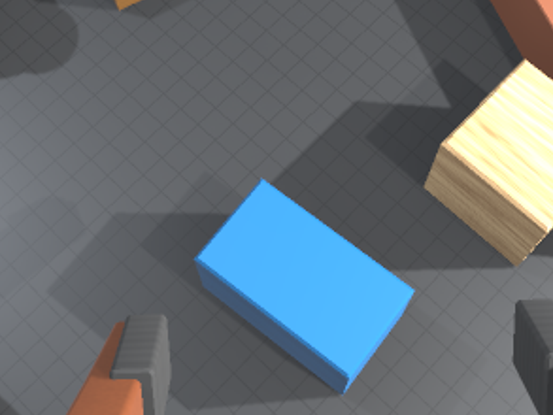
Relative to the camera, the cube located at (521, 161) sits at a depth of 33.5 cm.
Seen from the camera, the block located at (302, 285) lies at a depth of 32.7 cm.
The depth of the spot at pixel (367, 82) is 40.0 cm.
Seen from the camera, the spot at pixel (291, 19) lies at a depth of 41.1 cm.
